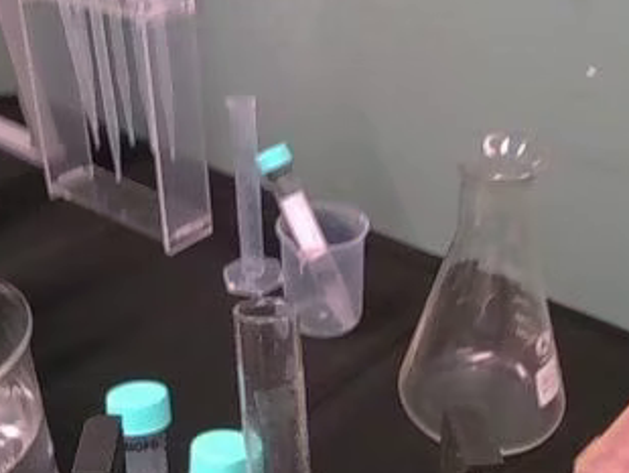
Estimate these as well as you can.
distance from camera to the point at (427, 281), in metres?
0.565
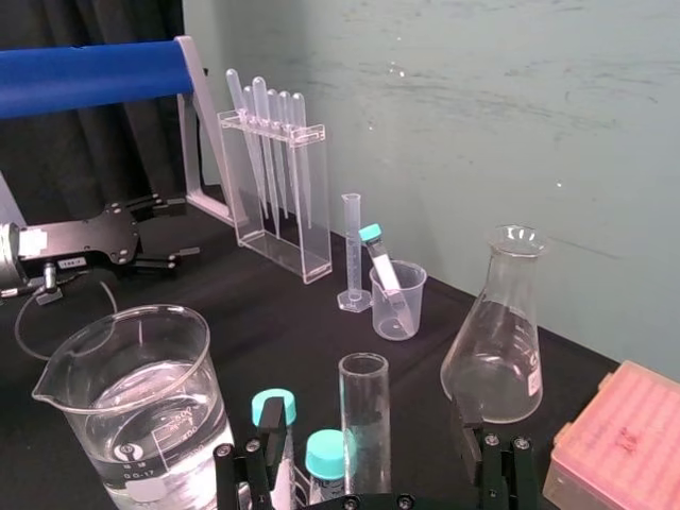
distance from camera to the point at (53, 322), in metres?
0.468
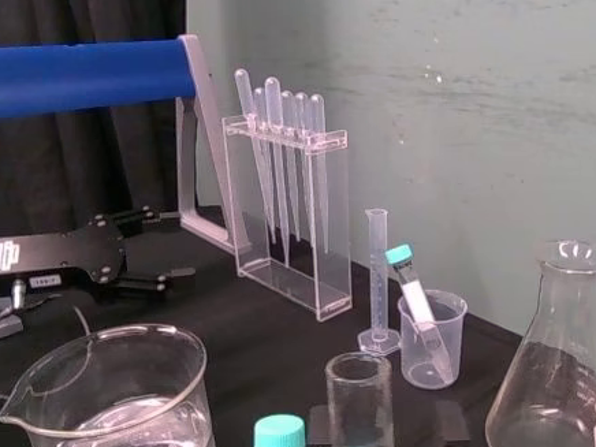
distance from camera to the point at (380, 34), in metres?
0.882
